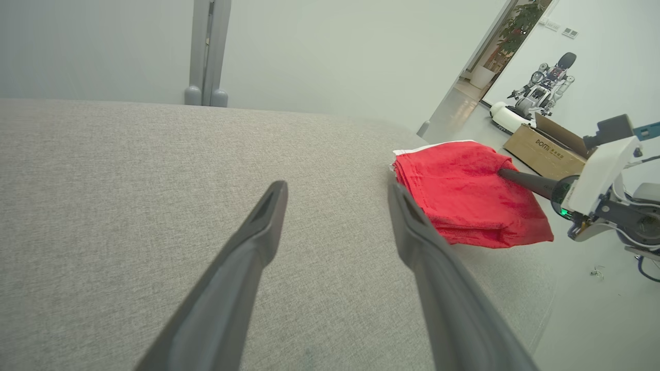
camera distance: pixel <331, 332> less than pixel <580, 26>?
Yes.
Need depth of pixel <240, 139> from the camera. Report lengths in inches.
Roughly 12.8 in.
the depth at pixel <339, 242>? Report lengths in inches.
Roughly 10.1 in.
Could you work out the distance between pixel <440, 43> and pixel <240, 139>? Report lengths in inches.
Roughly 37.2 in.
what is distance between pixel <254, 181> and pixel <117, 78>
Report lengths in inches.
Roughly 21.3 in.
